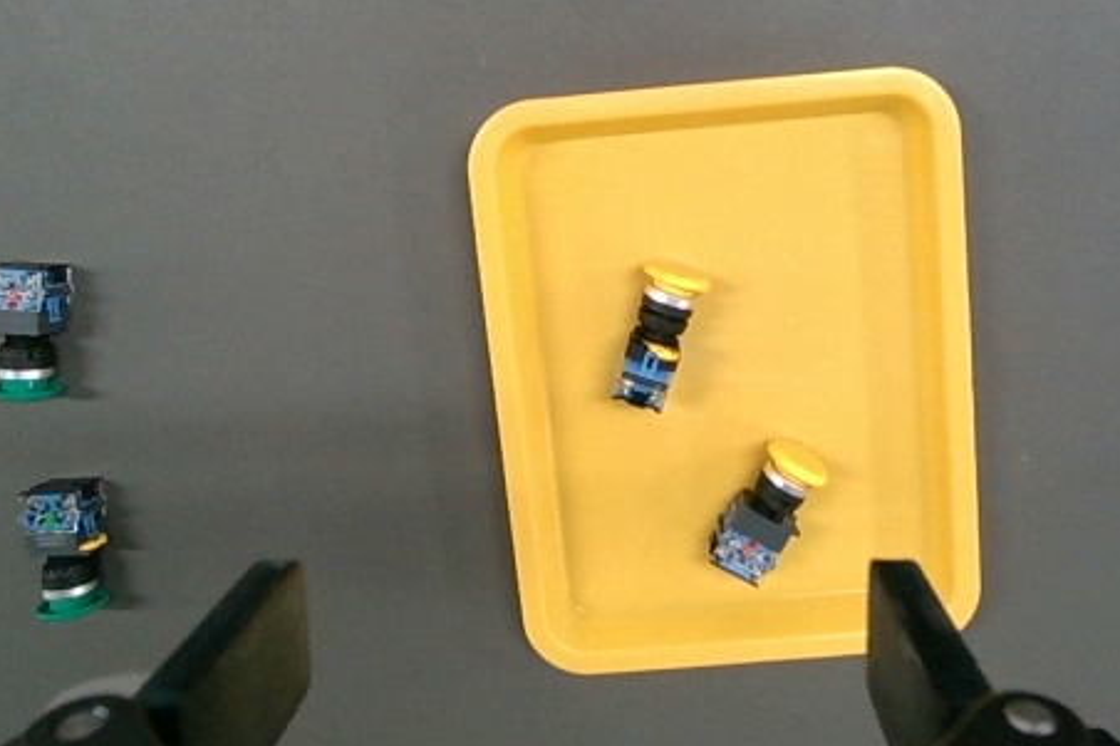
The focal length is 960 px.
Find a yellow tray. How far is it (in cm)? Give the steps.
Location: (809, 192)
Opposite edges: (708, 86), (756, 661)
Size in the image = sqrt((756 - 708)^2 + (661 - 86)^2) = 577 px
Physical size: about 33.3 cm
Depth = focal length * physical size / size in the image = 960 * 33.3 / 577 = 55.4 cm
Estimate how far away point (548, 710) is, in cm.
59.7
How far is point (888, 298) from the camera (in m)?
0.553
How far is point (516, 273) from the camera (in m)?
0.542
